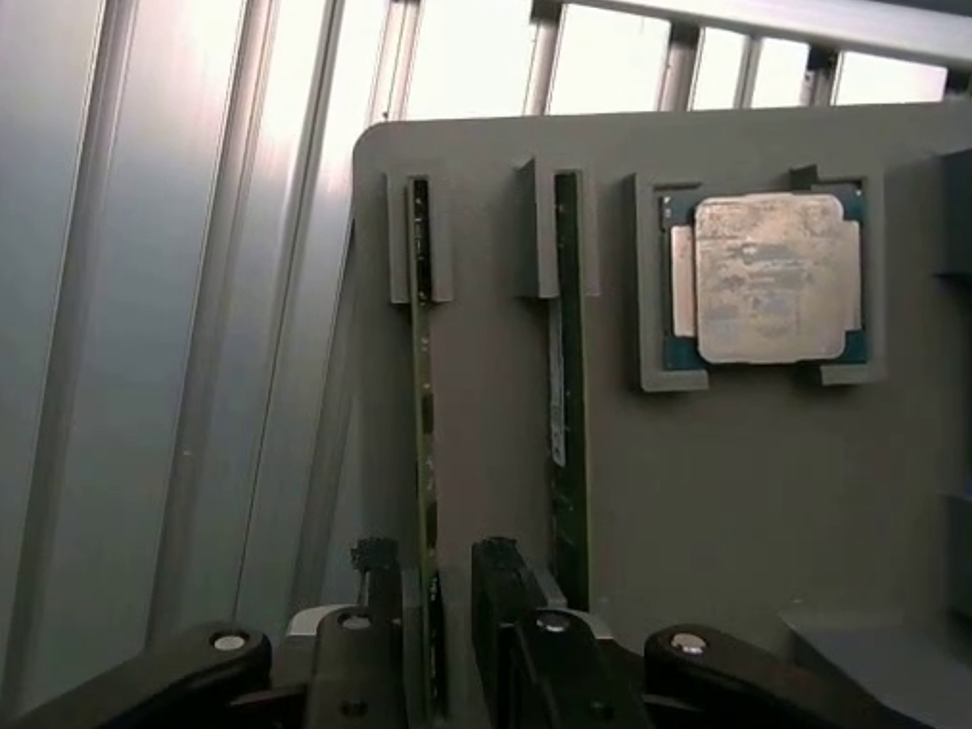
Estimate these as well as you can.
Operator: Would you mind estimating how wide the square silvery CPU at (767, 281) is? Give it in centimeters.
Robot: Close to 4.3 cm.
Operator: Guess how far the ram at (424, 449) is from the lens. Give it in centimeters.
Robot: Close to 18.8 cm.
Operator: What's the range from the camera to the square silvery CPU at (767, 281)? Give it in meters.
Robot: 0.192 m from the camera.
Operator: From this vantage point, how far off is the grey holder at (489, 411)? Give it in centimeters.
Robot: 20.7 cm or so.
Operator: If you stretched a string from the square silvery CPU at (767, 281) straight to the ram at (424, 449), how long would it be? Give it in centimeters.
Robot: That's roughly 9.8 cm.
